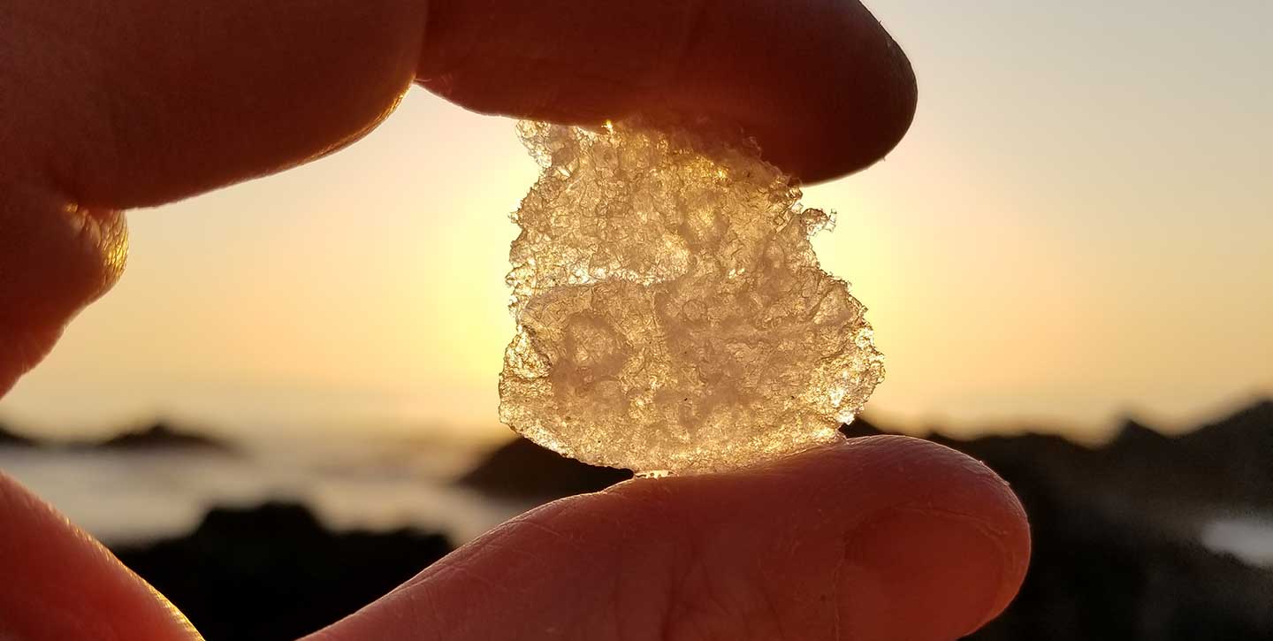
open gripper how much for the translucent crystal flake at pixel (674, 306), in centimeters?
I'd estimate 3.2 centimeters.
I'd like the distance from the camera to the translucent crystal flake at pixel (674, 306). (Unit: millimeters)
I'd say 135 millimeters.
